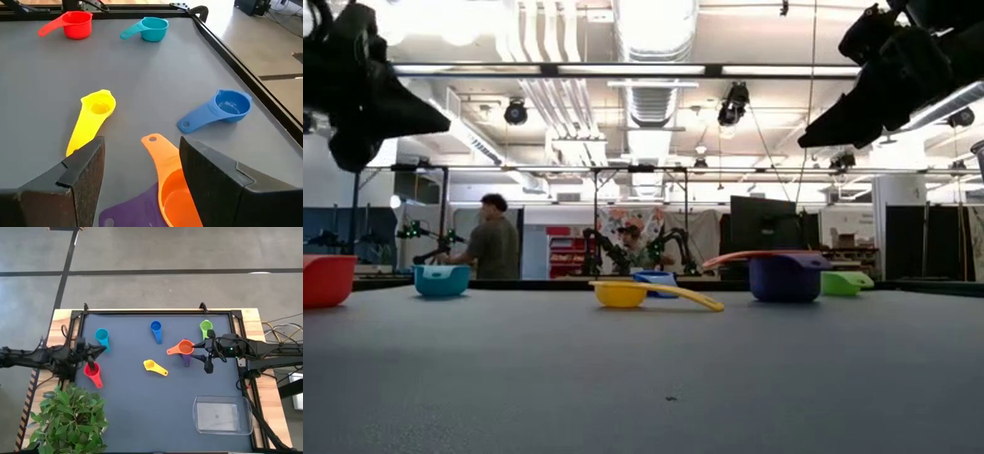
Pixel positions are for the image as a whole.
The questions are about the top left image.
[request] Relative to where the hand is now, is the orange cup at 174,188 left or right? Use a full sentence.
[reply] Aligning the TCP with the orange cup at 174,188 requires a shift to the right.
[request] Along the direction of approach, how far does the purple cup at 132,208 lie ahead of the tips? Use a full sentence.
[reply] Ignoring sideways offset, the purple cup at 132,208 is ahead of the fingertips along the gripper's pointing direction by 6.3 centimetres.
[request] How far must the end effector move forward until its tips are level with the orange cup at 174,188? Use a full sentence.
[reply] The approach depth from the fingertips to the orange cup at 174,188 is about 10.0 centimetres.
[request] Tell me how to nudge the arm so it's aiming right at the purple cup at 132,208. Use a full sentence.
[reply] Lining up the fingers on the purple cup at 132,208 means moving them 0.6 centimetres to the left and 10.4 centimetres down.
